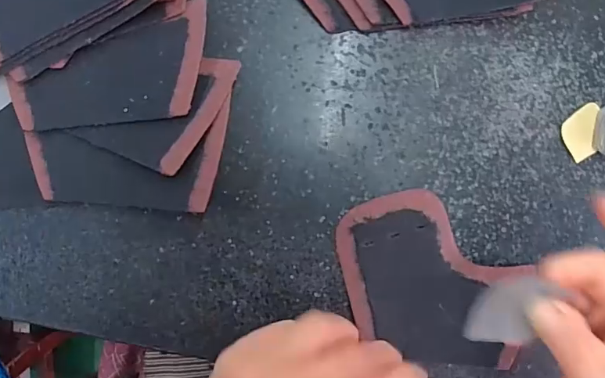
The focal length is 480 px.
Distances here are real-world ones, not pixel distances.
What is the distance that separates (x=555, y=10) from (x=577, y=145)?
8.8 cm

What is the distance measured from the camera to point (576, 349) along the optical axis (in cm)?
16.8

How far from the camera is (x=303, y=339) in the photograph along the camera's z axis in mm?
191

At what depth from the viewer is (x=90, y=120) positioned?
234mm

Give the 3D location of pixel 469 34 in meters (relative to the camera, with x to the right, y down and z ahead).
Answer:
(0.096, -0.093, 0.261)

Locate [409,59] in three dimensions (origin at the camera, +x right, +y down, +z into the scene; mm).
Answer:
(59, -74, 260)

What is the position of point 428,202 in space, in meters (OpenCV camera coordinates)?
(0.069, 0.006, 0.260)

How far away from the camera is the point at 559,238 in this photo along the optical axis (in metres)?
0.271

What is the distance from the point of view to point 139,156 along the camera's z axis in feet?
0.760

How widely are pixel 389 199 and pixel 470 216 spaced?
5.1 cm

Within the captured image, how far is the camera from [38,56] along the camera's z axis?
225 mm

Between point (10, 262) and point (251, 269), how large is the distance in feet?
0.470

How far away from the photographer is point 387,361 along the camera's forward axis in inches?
7.47

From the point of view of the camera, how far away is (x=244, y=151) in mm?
254

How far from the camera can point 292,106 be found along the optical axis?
0.257m
